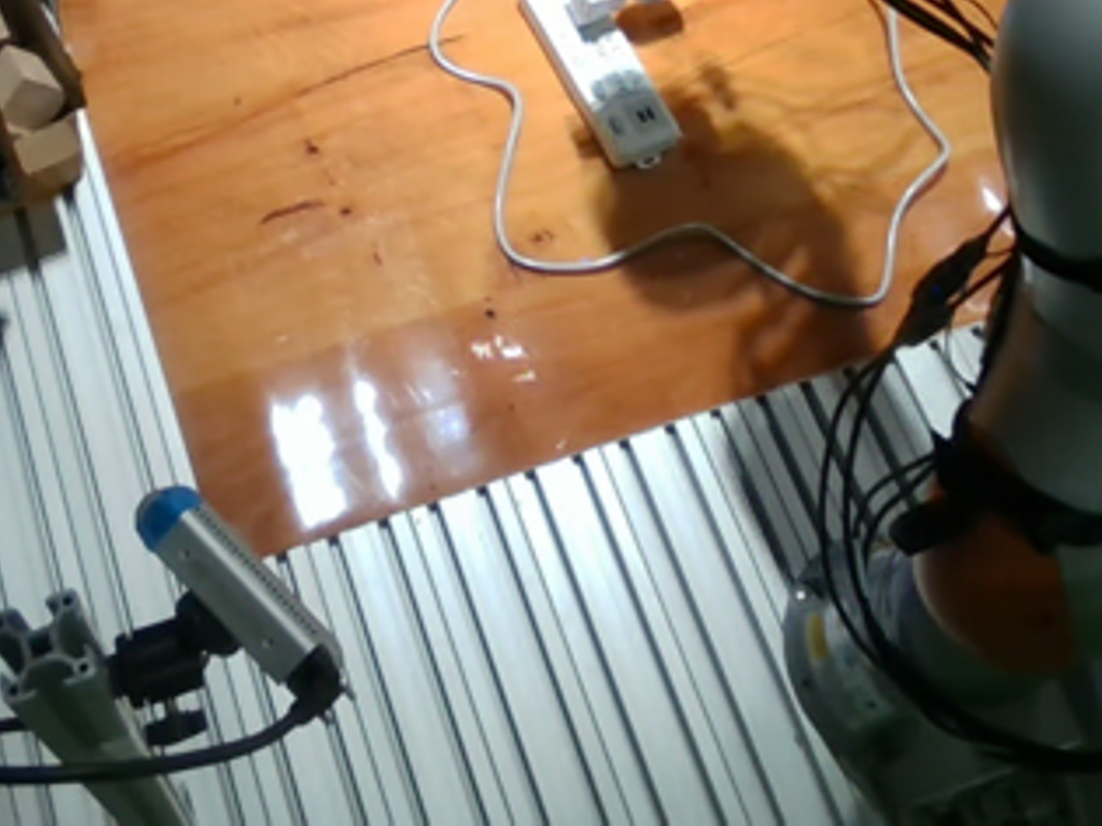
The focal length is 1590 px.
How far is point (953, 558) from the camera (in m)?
0.961
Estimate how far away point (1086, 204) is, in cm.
79.2
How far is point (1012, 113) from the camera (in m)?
0.794
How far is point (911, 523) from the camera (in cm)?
99.7
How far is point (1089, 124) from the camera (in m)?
0.757
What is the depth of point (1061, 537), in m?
0.920
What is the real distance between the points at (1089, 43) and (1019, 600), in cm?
36.9
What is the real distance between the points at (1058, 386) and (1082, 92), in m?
0.218
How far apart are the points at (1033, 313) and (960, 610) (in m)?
0.196
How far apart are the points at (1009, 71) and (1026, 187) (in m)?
0.070
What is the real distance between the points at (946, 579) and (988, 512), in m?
0.055
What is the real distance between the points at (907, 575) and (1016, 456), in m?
0.119
